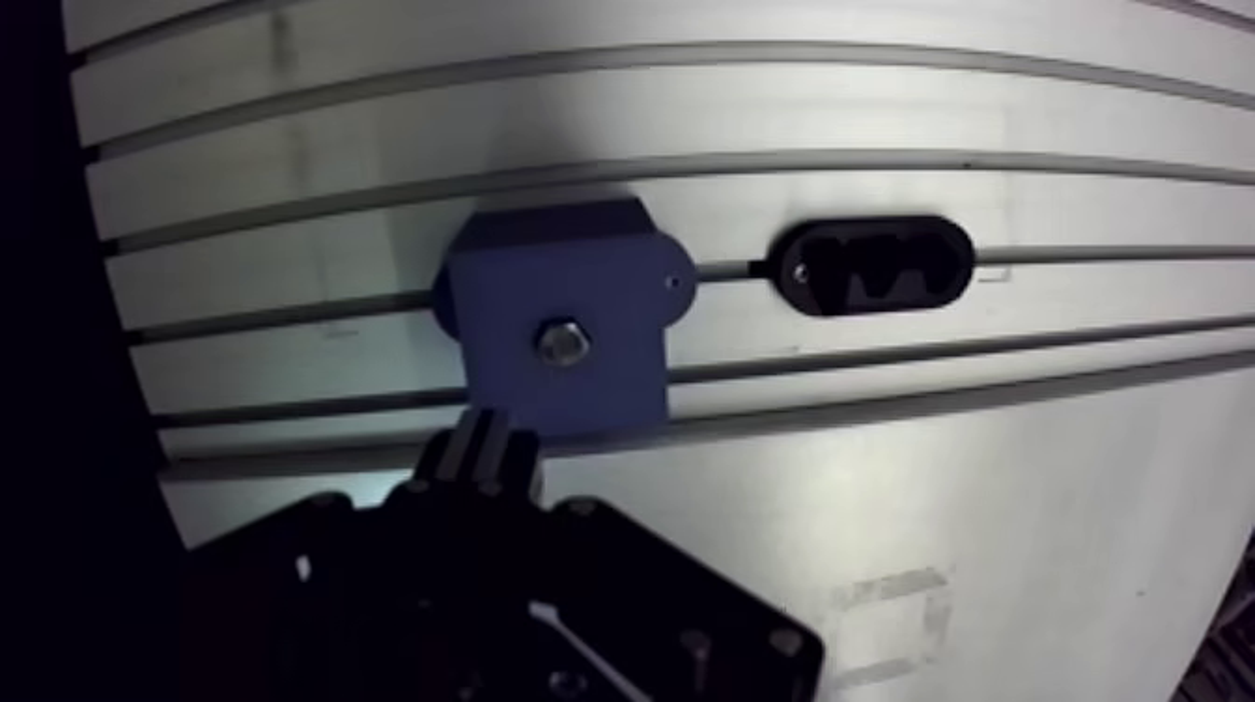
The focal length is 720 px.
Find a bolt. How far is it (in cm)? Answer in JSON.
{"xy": [564, 344], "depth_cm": 25.7}
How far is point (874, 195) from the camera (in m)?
0.313
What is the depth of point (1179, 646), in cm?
47.3
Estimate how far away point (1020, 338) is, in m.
0.354
